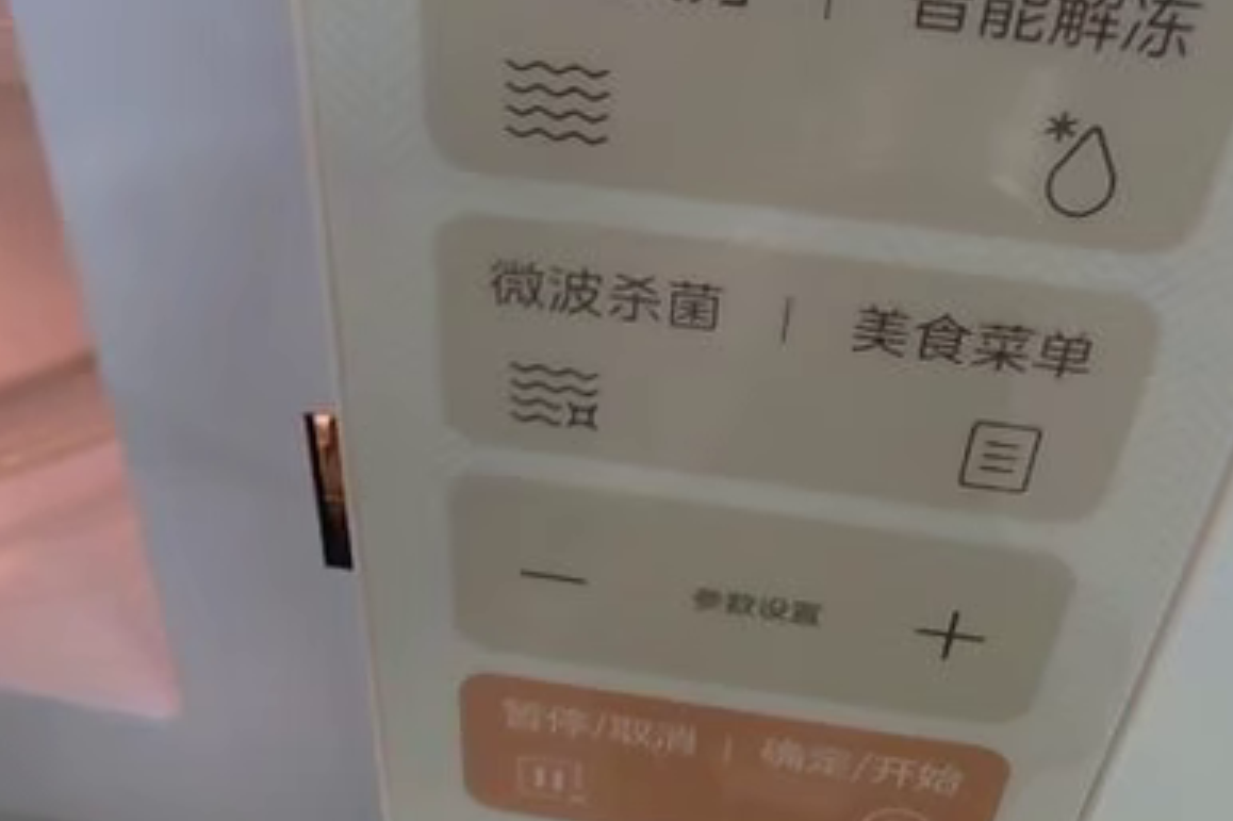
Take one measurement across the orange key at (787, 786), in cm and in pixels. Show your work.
Actual span ≈ 5.9 cm
Edge pixels: (460, 737), (993, 818)
Span in pixels = √((993 - 460)² + (818 - 737)²) = 539 px
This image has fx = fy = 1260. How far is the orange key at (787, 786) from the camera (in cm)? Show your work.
Depth = focal length · actual span / span in pixels = 1260 · 5.9 / 539 = 13.8 cm
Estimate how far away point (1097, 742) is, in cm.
12.6
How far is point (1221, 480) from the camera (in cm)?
10.6
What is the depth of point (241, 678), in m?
0.175
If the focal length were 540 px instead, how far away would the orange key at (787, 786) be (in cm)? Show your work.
Depth = focal length · actual span / span in pixels = 540 · 5.9 / 539 = 5.9 cm
